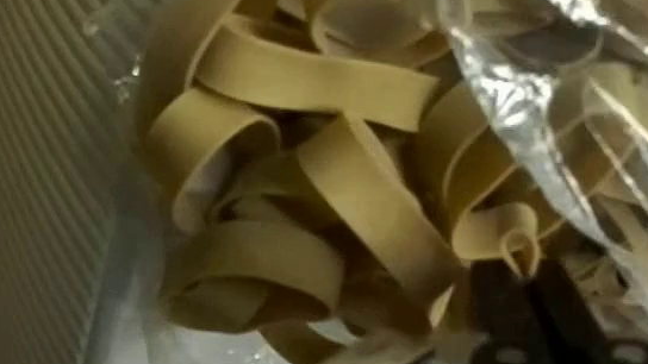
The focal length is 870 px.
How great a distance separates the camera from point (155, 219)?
8.43 inches

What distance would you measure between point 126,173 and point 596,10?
0.363 ft

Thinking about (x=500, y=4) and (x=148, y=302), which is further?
(x=148, y=302)

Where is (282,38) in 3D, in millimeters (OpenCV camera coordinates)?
(-8, -28, 175)

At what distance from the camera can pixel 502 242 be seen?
171 millimetres

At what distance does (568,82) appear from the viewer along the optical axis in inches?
6.60

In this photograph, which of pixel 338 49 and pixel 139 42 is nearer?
pixel 338 49

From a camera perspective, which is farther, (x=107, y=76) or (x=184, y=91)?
(x=107, y=76)

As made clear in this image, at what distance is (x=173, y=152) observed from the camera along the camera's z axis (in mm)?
170

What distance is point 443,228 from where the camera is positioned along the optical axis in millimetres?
175

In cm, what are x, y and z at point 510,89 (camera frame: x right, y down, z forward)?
(3.6, -1.8, 16.6)

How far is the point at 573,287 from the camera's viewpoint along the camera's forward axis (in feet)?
0.491

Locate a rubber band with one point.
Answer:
(488, 232)

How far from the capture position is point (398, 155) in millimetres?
182

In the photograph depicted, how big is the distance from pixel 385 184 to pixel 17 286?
0.162 m

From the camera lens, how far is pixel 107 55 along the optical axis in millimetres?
214

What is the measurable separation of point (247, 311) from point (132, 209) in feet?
0.141

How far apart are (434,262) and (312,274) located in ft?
0.085
